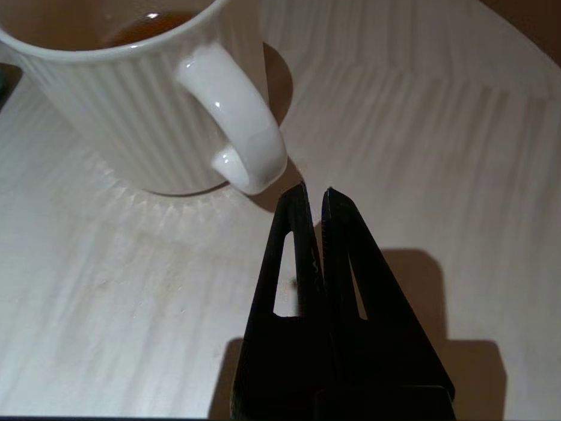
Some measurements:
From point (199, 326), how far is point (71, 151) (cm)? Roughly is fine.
12 cm

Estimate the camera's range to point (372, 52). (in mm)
227 mm

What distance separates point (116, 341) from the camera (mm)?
164 mm

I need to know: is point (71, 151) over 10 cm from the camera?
yes

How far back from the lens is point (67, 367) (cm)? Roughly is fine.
16 cm

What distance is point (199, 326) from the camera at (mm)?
166 mm

